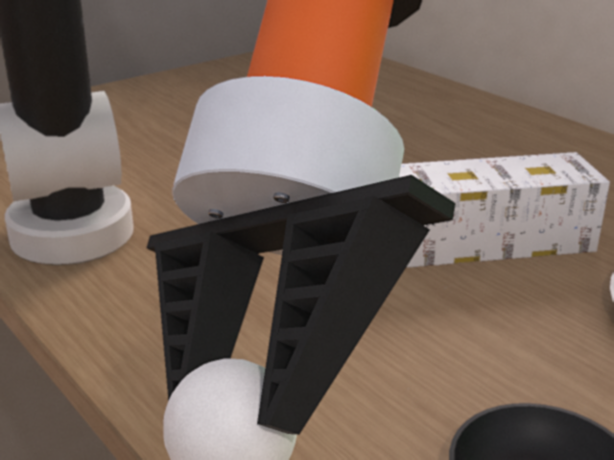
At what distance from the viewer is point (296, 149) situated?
9.50 inches

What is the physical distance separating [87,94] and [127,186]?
7.60 inches

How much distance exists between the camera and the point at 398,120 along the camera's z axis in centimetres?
106.6

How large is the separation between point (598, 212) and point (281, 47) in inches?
21.55

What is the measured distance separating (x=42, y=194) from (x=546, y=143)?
589 millimetres

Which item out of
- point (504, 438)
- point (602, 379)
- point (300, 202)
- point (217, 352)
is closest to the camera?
point (300, 202)

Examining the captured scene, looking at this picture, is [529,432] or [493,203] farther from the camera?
[493,203]

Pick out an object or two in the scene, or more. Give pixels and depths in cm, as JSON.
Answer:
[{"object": "ball", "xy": [222, 416], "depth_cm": 23.0}]

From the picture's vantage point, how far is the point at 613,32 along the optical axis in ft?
3.35

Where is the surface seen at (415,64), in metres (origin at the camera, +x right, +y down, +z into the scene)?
(0.172, -0.261, 1.310)

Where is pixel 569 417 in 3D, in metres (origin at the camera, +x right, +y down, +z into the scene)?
(0.169, 0.121, 0.535)

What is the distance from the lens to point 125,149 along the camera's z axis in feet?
3.22

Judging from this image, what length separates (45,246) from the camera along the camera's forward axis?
0.73 metres

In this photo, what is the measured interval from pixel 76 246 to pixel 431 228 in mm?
314

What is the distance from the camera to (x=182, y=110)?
43.24 inches

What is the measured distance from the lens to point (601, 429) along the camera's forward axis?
1.714 feet

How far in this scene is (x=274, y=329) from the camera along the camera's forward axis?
237 millimetres
